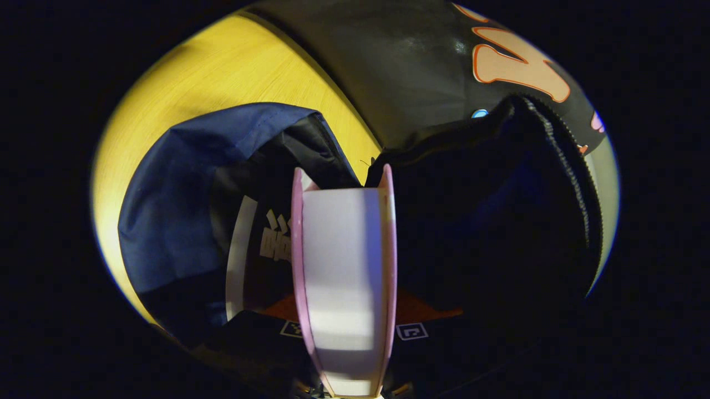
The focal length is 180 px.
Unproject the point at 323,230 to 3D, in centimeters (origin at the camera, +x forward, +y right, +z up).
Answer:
(6.1, -1.1, -1.1)

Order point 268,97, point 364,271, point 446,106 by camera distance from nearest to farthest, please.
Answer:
point 364,271
point 268,97
point 446,106

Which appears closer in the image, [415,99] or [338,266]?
[338,266]

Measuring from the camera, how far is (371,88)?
1.121ft

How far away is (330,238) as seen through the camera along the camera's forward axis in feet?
0.197

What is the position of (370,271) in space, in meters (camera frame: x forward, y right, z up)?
(0.056, 0.005, -0.027)

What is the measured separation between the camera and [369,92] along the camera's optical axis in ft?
1.163

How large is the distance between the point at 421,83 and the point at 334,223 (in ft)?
1.361

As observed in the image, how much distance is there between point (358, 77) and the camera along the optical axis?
1.009 feet

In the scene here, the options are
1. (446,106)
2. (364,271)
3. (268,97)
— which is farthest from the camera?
(446,106)

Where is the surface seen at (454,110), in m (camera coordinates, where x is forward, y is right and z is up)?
(0.355, 0.259, 0.275)

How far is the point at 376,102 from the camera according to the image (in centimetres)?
39.2

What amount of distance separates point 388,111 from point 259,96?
0.363 m

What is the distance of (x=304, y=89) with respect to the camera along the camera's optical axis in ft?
0.763

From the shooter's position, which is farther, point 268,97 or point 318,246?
point 268,97

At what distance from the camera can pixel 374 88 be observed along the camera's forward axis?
0.338 metres

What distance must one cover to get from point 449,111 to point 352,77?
10.48 inches

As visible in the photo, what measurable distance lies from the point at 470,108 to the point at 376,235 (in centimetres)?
49.3

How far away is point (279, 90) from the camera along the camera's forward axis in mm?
183

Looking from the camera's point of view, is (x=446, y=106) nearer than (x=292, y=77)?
No

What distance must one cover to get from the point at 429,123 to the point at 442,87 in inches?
6.18

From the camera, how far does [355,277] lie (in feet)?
0.185

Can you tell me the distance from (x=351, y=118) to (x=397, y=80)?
16.6 centimetres
